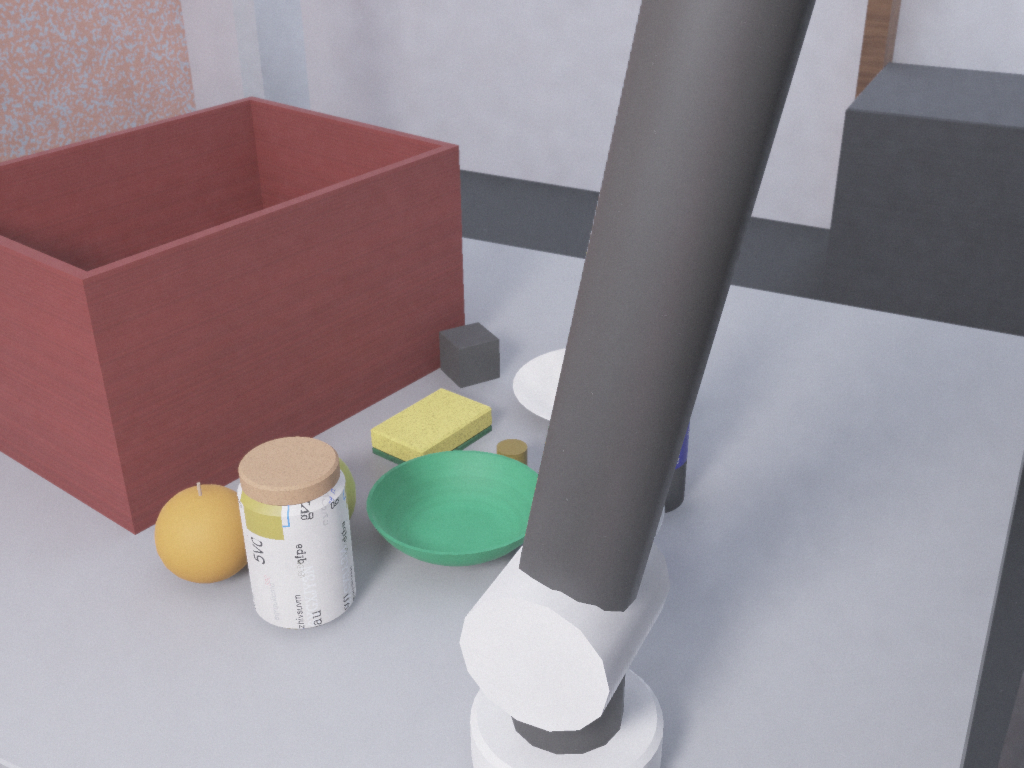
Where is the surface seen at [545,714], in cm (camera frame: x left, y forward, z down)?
(-1.8, 62.1, 18.0)

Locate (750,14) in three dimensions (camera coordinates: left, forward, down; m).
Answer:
(-0.090, 0.429, -0.139)

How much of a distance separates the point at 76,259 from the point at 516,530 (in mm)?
542

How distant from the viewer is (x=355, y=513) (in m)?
0.927

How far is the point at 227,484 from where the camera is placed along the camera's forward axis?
0.966 meters

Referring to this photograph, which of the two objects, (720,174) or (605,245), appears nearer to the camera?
(720,174)

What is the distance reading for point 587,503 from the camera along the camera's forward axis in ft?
1.844

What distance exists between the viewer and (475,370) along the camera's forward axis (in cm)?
110.8

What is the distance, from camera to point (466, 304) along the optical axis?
128.2 cm

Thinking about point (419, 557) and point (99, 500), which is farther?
point (99, 500)

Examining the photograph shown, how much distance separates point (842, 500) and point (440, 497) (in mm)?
330

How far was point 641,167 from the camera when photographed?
1.549 ft

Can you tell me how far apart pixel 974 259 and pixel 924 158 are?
24.9cm

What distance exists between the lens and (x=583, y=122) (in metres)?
3.414

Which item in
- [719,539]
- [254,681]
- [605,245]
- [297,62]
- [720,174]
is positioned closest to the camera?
[720,174]

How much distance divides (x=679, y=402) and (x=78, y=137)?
3.579m

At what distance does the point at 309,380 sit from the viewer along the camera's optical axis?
1.006m
